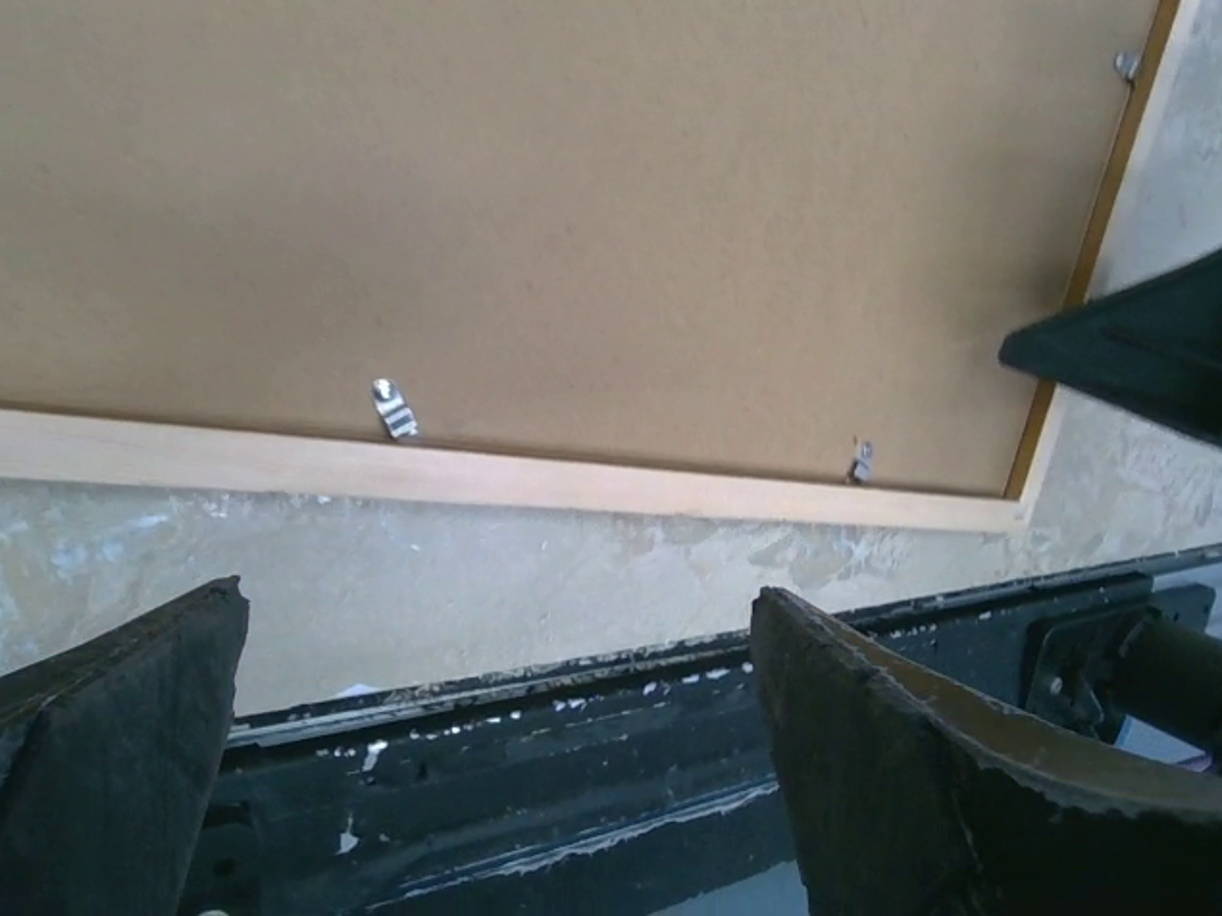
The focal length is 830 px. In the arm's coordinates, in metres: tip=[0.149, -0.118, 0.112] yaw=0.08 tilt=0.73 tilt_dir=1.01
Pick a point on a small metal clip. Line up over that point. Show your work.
Small metal clip: pixel (391, 407)
Spot straight below the gripper: (348, 464)
Gap right in the picture ≈ 0.013 m
Gap up in the picture ≈ 0.015 m
Picture right, in the arm's axes = (cos(yaw), sin(yaw)) = (cos(0.08), sin(0.08)) = (0.997, 0.080)
Picture up, in the arm's axes = (-sin(yaw), cos(yaw)) = (-0.080, 0.997)
Move = gap right × picture right + gap up × picture up = 0.013 × (0.997, 0.080) + 0.015 × (-0.080, 0.997) = (0.012, 0.016) m
New position = tip + move = (0.149, -0.118) + (0.012, 0.016) = (0.161, -0.102) m
Distance to move = √(0.012² + 0.016²) = 0.02000 m
Lined up before moving (within 0.02 m)? 0.02000 ≥ 0.02, so no
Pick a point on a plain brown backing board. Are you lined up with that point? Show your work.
Plain brown backing board: pixel (682, 222)
Spot straight below the gripper: (348, 464)
Gap right in the picture ≈ 0.110 m
Gap up in the picture ≈ 0.066 m
Picture right, in the arm's axes = (cos(yaw), sin(yaw)) = (cos(0.08), sin(0.08)) = (0.997, 0.080)
Picture up, in the arm's axes = (-sin(yaw), cos(yaw)) = (-0.080, 0.997)
Move = gap right × picture right + gap up × picture up = 0.110 × (0.997, 0.080) + 0.066 × (-0.080, 0.997) = (0.104, 0.075) m
New position = tip + move = (0.149, -0.118) + (0.104, 0.075) = (0.253, -0.043) m
Distance to move = √(0.104² + 0.075²) = 0.128 m
Lined up (within 0.02 m)? 0.128 ≥ 0.02, so no
